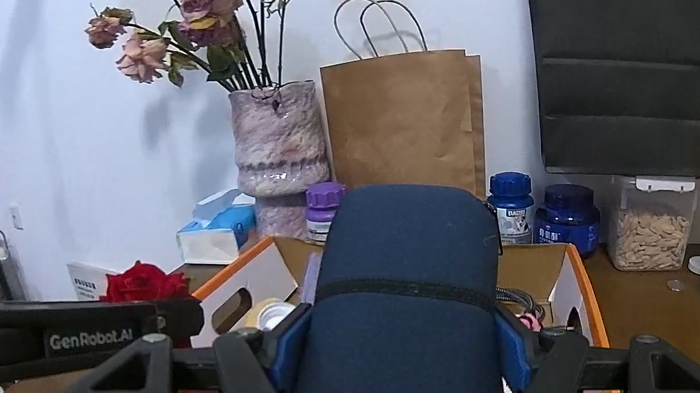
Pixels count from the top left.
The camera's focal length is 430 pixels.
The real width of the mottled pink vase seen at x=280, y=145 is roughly 5 inches.
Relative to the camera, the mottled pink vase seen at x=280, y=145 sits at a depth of 21 inches.
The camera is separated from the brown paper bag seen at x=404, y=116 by 20 inches.
